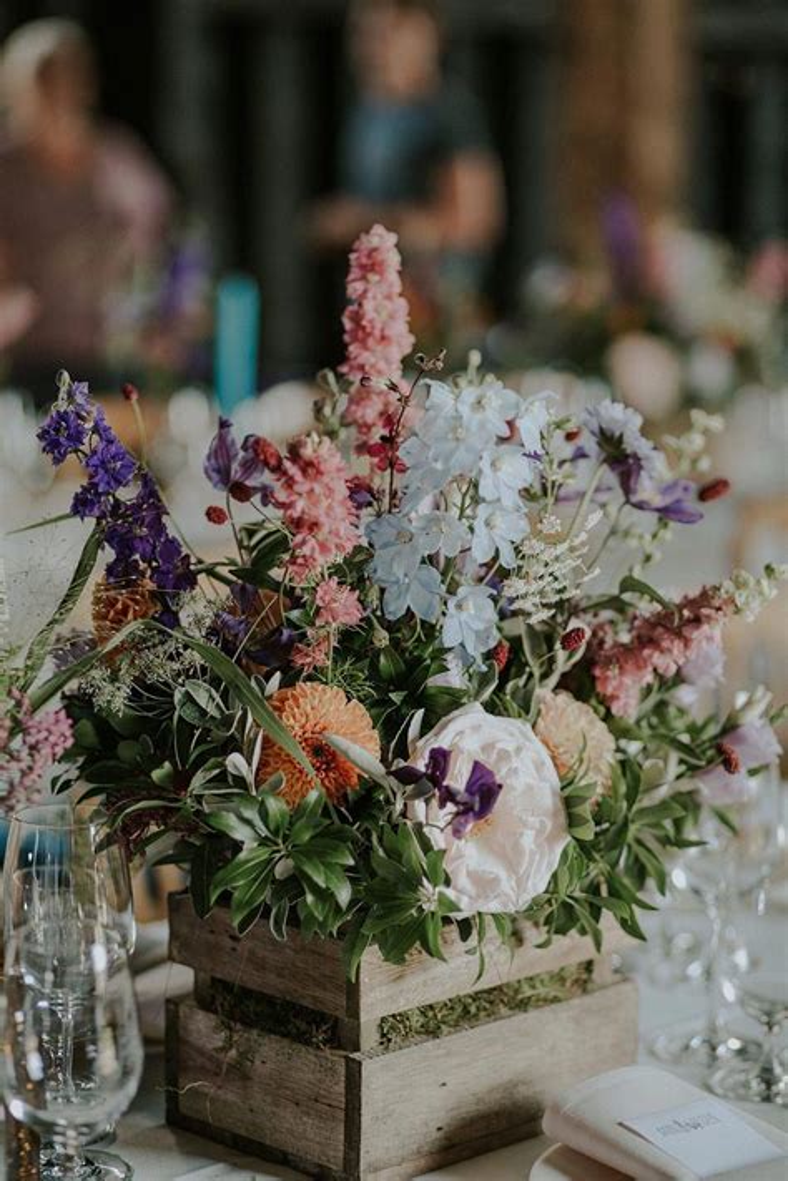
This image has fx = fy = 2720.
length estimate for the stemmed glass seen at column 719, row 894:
0.20 meters
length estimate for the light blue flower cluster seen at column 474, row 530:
0.13 meters
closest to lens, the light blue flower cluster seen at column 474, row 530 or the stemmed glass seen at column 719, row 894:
the light blue flower cluster
